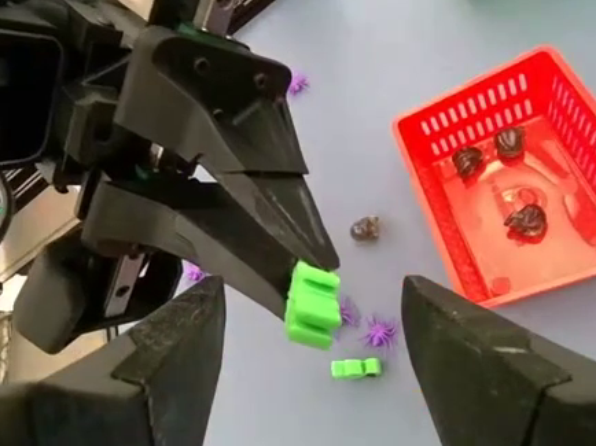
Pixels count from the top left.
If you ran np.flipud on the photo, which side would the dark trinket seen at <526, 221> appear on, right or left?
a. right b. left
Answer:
a.
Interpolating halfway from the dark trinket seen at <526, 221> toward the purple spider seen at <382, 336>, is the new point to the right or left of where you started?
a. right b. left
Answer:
b.
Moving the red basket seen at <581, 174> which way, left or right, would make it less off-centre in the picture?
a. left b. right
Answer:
a.
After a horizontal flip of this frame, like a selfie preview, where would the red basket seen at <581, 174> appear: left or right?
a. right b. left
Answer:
b.
